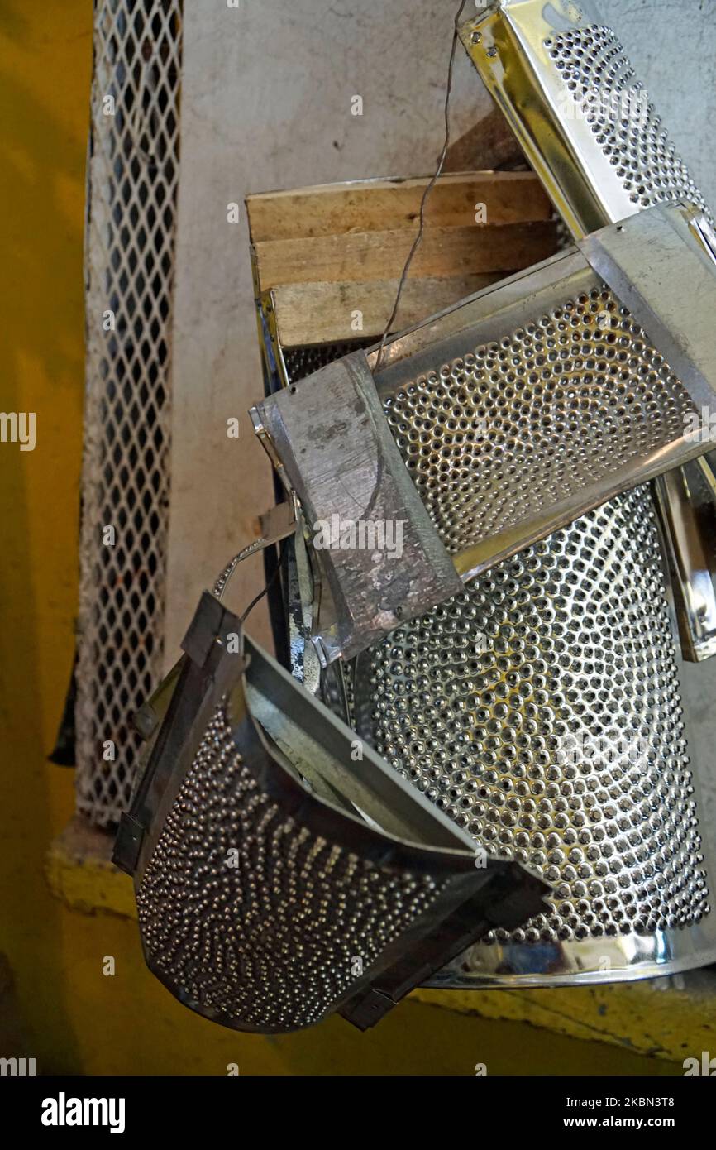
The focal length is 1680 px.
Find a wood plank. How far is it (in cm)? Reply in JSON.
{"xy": [395, 203], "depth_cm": 64.9}
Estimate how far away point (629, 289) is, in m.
0.594
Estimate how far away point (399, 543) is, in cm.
58.7
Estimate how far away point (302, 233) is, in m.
0.652
